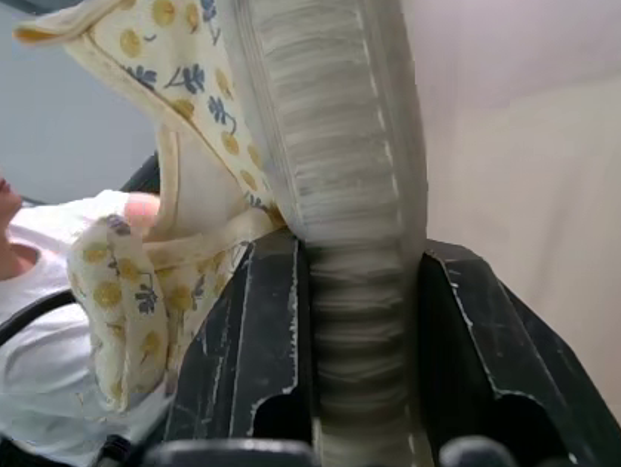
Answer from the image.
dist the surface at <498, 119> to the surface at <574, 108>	49mm.
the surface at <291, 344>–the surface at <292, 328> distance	2mm.
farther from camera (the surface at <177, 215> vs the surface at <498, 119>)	The surface at <498, 119>.
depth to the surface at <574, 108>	290mm.
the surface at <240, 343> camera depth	65mm.
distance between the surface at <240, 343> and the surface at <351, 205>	25mm.
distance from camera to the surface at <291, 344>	65mm.
